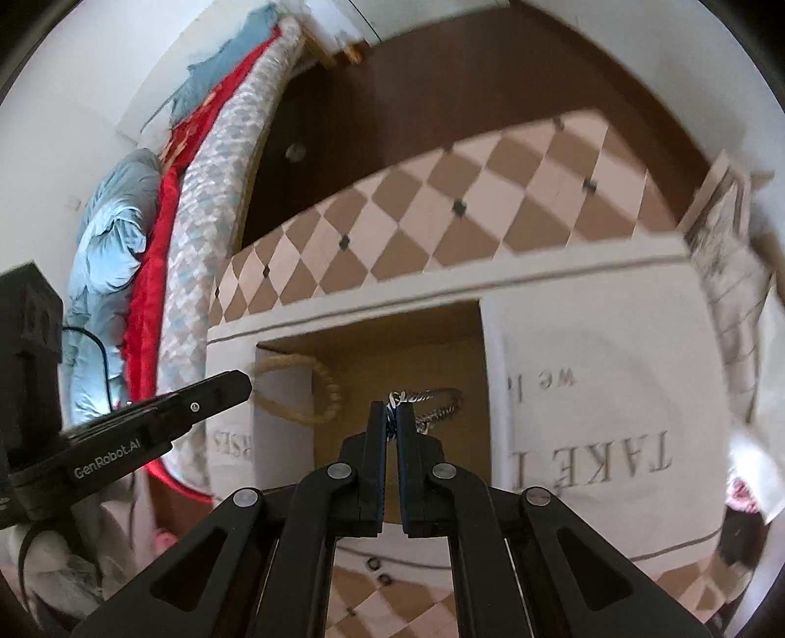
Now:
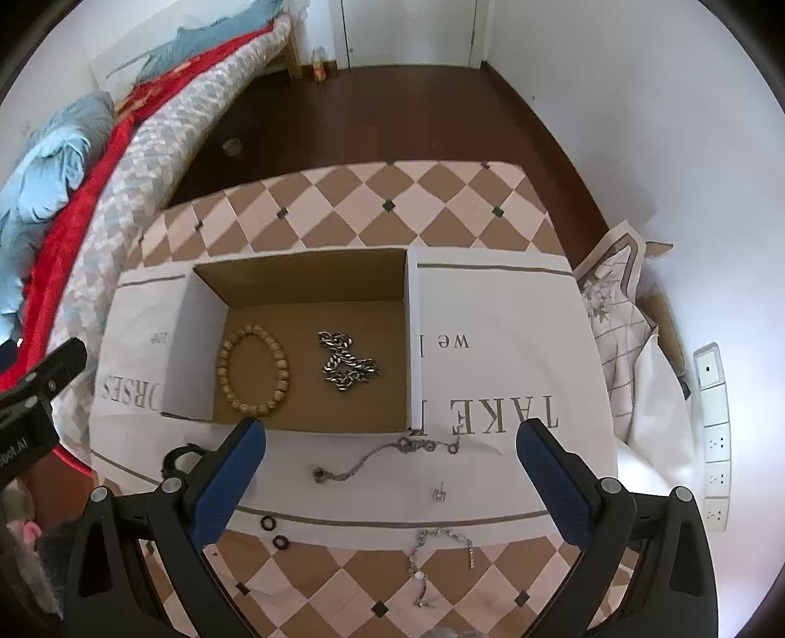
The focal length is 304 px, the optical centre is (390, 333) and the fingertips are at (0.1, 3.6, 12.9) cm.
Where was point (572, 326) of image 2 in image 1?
[691, 333]
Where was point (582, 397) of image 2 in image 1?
[699, 429]
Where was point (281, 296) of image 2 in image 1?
[358, 349]
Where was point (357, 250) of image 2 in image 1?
[424, 306]
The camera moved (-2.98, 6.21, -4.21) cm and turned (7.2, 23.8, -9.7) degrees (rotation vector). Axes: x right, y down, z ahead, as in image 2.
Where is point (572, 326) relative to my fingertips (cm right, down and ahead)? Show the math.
Same point in image 1: (691, 333)
Lens distortion: too large to triangulate
Depth by eye: about 25.6 cm
Right of the camera: about 17.7 cm
Down from the camera: about -0.7 cm
Offset = (right, down, depth) - fingertips = (17.7, -0.7, 25.6) - (0.1, 3.6, 12.9) = (17.6, -4.3, 12.7) cm
Is that point where the fingertips would close? no
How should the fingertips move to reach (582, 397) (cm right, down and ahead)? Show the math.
Same point in image 1: (699, 429)
Lens distortion: too large to triangulate
Depth by eye: about 23.1 cm
Right of the camera: about 17.4 cm
Down from the camera: about 5.9 cm
Offset = (right, down, depth) - fingertips = (17.4, 5.9, 23.1) - (0.1, 3.6, 12.9) = (17.3, 2.3, 10.2) cm
Is that point where the fingertips would close? no
